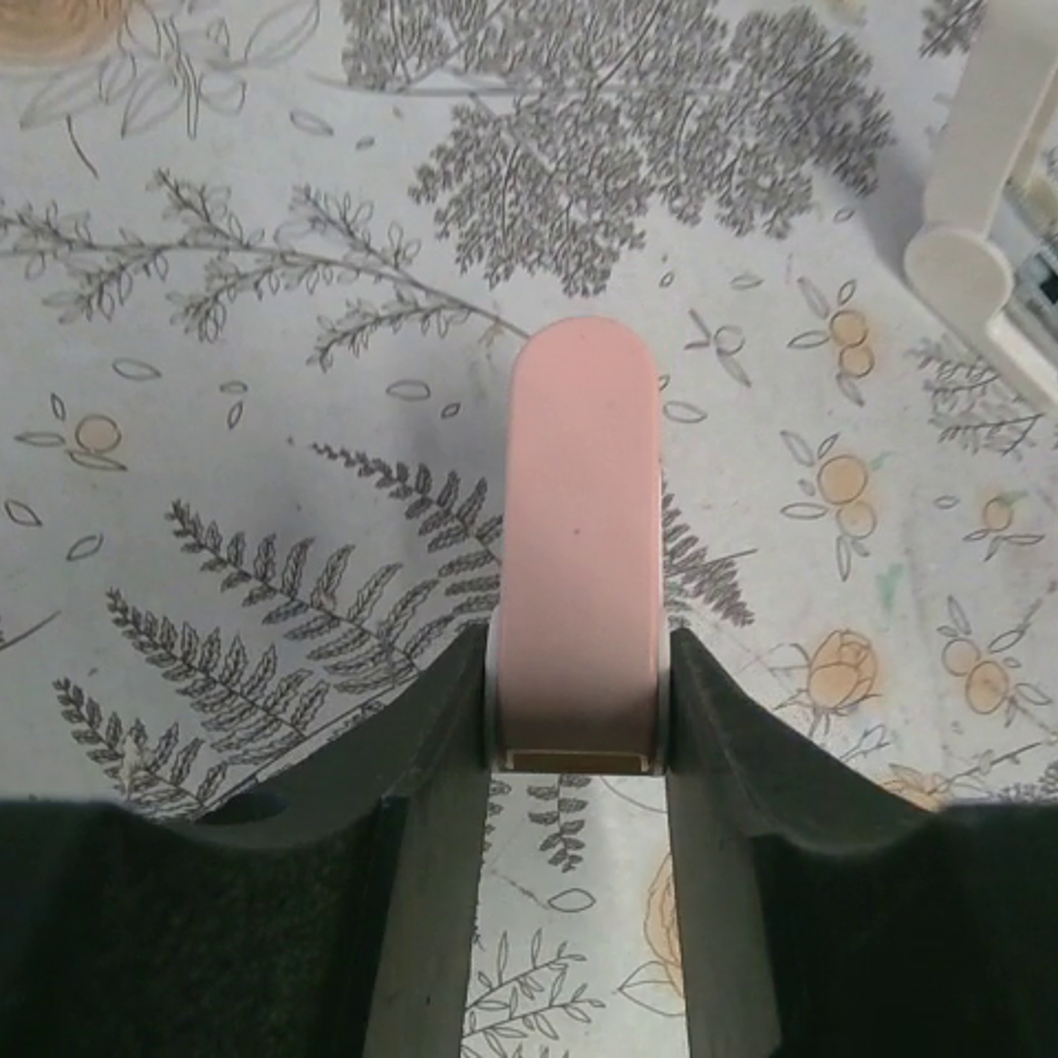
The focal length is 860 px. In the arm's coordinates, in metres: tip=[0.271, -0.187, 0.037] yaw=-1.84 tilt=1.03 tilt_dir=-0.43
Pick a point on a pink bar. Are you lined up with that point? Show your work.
Pink bar: at (580, 589)
Spot straight below the gripper: (576, 647)
Error right in the picture ≈ -0.007 m
Error up in the picture ≈ 0.007 m
Picture right, in the arm's axes = (cos(yaw), sin(yaw)) = (cos(-1.84), sin(-1.84)) = (-0.266, -0.964)
Picture up, in the arm's axes = (-sin(yaw), cos(yaw)) = (0.964, -0.266)
Move = error right × picture right + error up × picture up = -0.007 × (-0.266, -0.964) + 0.007 × (0.964, -0.266) = (0.009, 0.005) m
Target = tip + move = (0.271, -0.187) + (0.009, 0.005) = (0.280, -0.182) m
Distance to move = √(0.009² + 0.005²) = 0.010 m
Lined up (within 0.02 m)? 0.010 < 0.02, so yes
